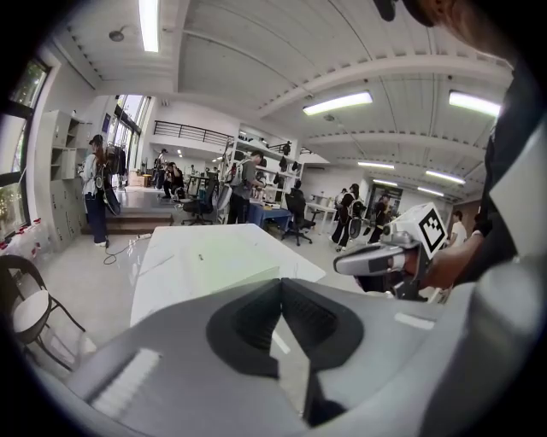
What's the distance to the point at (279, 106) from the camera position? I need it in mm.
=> About 2163mm.
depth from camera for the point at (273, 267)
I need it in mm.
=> 440mm from the camera.
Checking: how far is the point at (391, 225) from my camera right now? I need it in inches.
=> It's 7.6in away.
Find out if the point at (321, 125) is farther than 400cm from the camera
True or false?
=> false
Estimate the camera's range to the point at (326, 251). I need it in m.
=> About 2.598m.
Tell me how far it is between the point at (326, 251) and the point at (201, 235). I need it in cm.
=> They're about 251.9cm apart.
